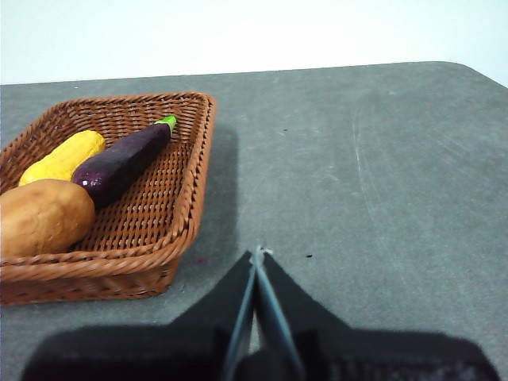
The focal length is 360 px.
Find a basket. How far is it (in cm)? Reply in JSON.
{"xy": [125, 259], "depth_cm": 20.9}
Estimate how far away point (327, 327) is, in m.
0.079
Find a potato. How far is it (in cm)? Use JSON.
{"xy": [48, 213], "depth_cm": 25.3}
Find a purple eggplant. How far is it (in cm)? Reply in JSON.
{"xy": [106, 174], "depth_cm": 31.5}
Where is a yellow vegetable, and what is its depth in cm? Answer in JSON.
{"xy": [87, 143], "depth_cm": 37.0}
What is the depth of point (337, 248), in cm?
29.9
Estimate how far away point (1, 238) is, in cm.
23.6
